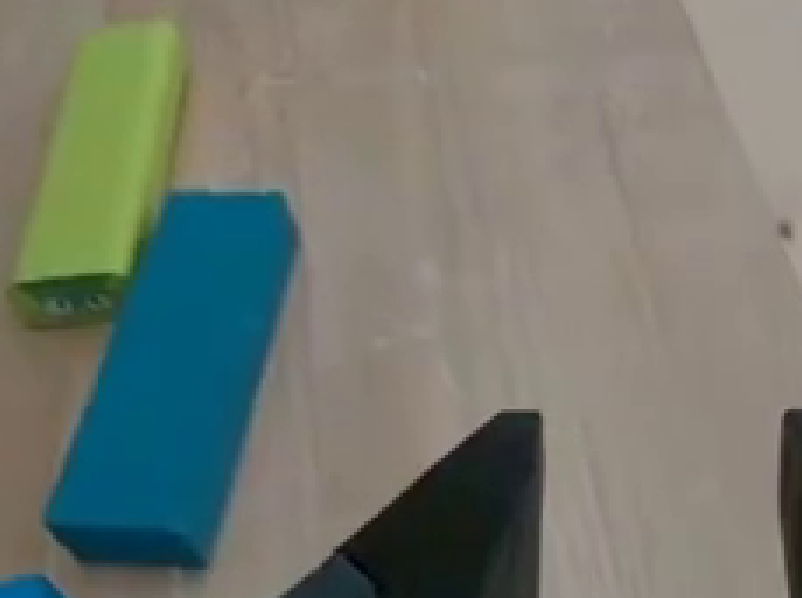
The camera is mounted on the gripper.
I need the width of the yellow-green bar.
About 1.0 in.
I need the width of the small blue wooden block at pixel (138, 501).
About 1.1 in.
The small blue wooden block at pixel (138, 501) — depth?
About 7.2 in.
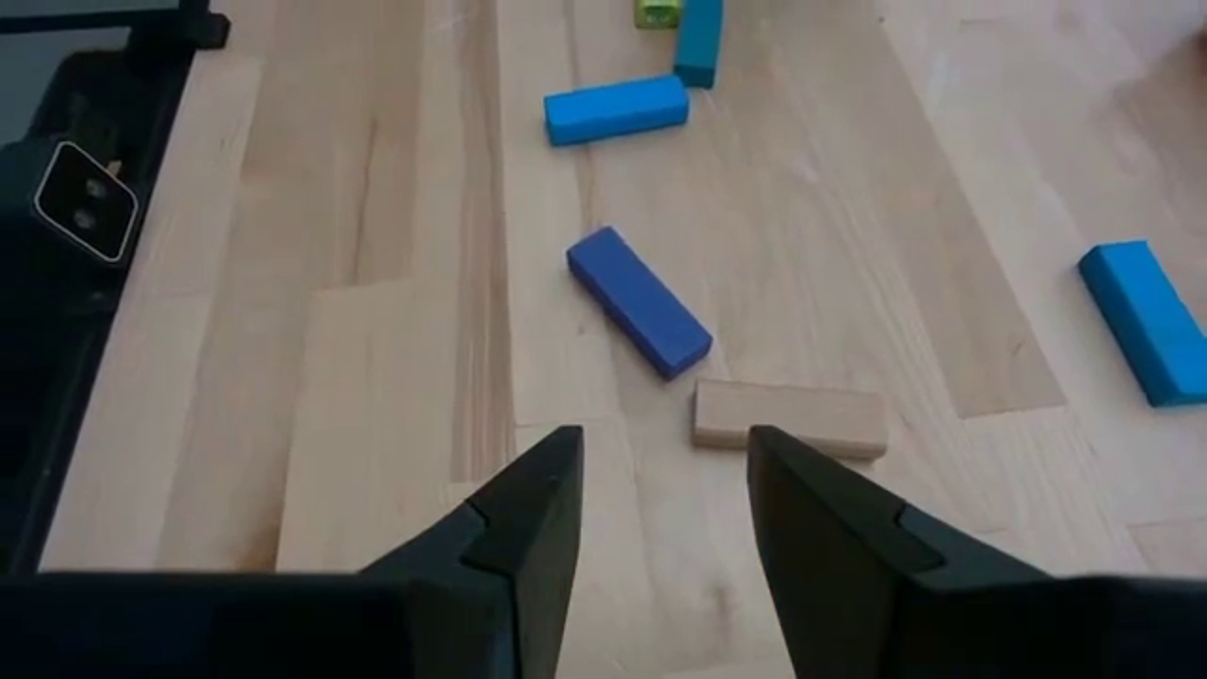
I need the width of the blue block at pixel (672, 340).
About 1.1 in.
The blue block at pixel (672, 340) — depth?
About 10.3 in.
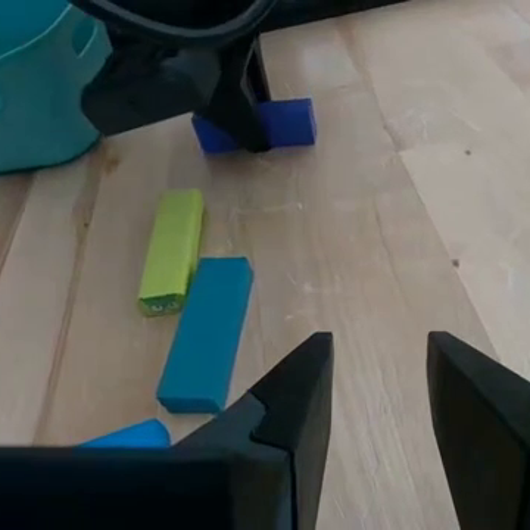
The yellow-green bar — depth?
About 10.0 in.
